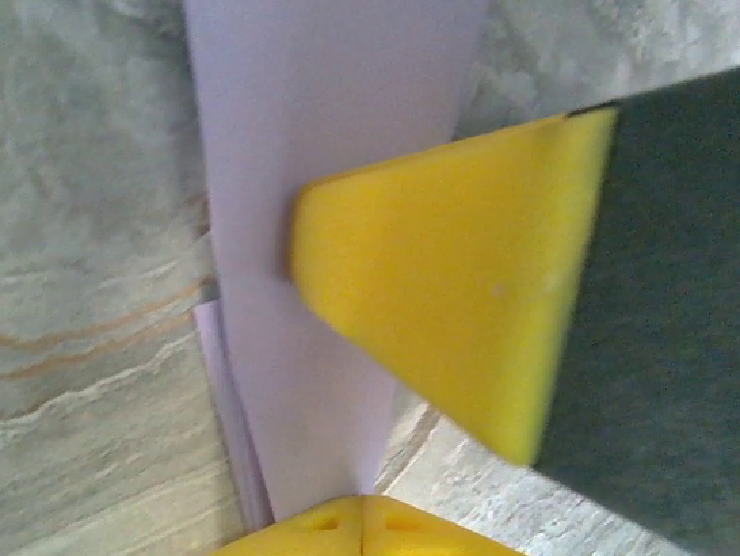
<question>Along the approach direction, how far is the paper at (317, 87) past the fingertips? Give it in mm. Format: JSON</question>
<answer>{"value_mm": 12}</answer>
